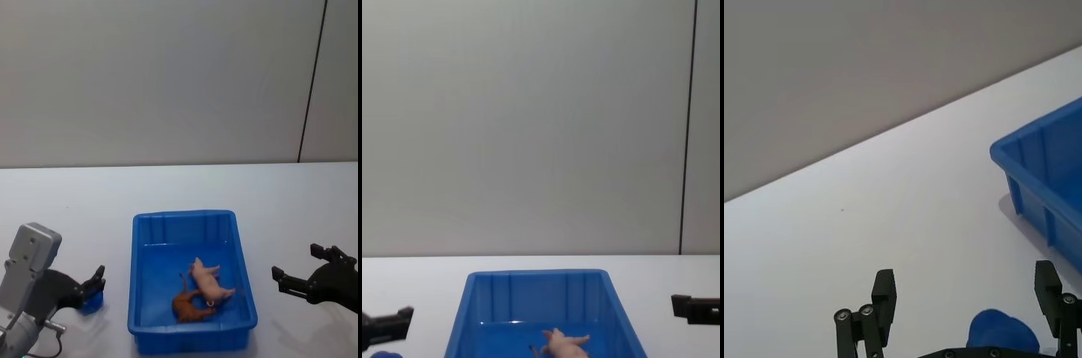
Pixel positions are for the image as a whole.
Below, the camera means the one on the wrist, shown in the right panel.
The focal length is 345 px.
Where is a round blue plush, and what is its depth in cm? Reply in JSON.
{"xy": [1003, 333], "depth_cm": 19.5}
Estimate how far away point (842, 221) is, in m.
0.358
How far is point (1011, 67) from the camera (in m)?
0.553
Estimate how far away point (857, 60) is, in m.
0.450
